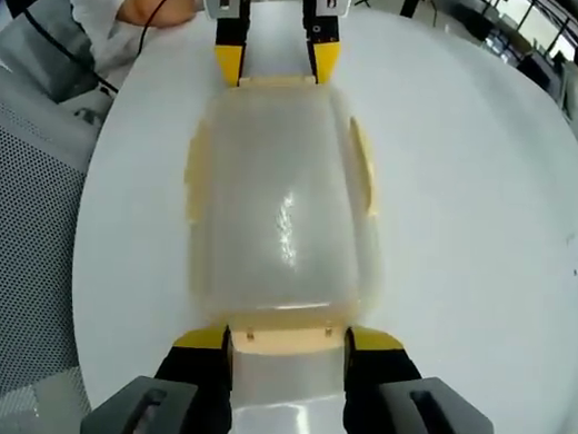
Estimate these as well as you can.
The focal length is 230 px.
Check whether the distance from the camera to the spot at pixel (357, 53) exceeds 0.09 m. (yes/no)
yes

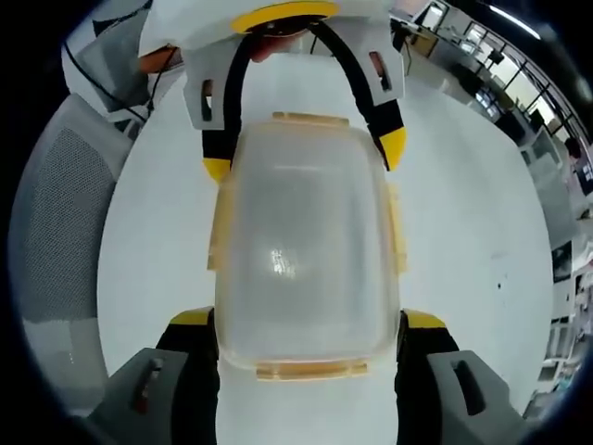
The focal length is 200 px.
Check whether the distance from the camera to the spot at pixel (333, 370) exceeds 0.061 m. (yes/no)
yes

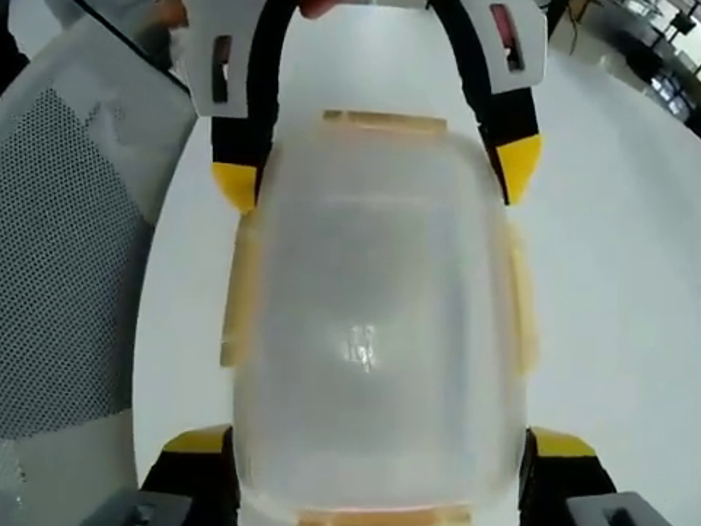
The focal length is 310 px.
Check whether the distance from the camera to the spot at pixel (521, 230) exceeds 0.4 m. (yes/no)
no

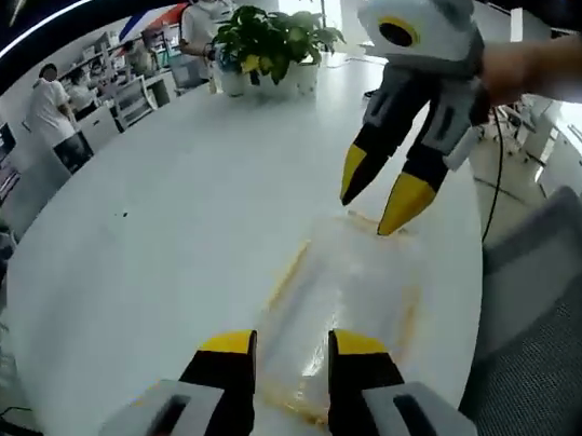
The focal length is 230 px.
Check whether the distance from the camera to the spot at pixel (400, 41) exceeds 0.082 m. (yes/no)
yes

